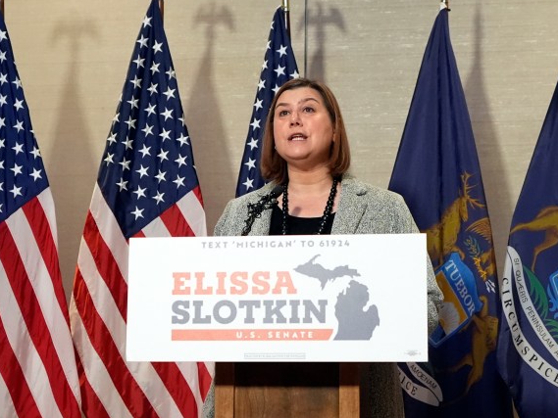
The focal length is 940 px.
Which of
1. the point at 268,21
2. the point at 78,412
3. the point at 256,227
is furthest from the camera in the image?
the point at 268,21

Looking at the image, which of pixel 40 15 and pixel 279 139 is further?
pixel 40 15

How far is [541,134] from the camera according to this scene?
328 centimetres

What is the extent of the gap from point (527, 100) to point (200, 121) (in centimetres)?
135

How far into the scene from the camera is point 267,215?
2.39 metres

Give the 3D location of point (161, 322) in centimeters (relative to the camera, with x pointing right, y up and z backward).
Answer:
(-22, -22, -181)

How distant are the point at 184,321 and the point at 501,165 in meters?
2.24

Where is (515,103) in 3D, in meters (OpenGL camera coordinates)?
(0.95, 0.42, -3.75)

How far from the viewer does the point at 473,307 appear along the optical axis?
324 centimetres

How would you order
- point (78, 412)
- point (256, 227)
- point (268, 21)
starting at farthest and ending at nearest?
1. point (268, 21)
2. point (78, 412)
3. point (256, 227)

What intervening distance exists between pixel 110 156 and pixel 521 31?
171 cm

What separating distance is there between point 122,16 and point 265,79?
2.83 ft

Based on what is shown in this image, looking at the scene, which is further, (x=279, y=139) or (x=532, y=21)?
(x=532, y=21)

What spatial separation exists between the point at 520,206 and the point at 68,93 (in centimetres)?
200

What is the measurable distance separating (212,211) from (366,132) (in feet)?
2.35

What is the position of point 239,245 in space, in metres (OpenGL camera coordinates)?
(-0.08, -0.07, -1.81)

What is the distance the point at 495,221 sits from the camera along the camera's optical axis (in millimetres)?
3707

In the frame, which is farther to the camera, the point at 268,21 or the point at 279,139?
the point at 268,21

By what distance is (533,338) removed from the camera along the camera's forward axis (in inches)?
122

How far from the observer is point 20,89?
3.60 meters

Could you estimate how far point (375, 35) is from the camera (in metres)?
3.88

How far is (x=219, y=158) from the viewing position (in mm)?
3938

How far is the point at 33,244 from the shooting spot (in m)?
3.45
